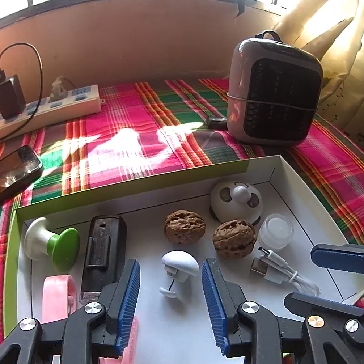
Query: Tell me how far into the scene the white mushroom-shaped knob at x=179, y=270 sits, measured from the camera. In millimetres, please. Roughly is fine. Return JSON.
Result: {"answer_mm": 131}
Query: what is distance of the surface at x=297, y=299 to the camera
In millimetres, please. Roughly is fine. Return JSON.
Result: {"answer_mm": 101}
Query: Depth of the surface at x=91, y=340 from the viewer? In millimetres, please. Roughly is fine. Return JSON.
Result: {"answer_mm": 57}
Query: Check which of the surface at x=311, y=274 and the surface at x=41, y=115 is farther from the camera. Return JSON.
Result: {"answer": "surface at x=41, y=115"}
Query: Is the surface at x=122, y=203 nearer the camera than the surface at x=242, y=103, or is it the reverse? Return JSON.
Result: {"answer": "surface at x=122, y=203"}
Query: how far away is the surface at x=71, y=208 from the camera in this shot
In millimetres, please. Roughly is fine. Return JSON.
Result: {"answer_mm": 155}
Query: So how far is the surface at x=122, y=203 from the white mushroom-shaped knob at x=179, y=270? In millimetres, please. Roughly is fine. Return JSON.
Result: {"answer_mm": 72}
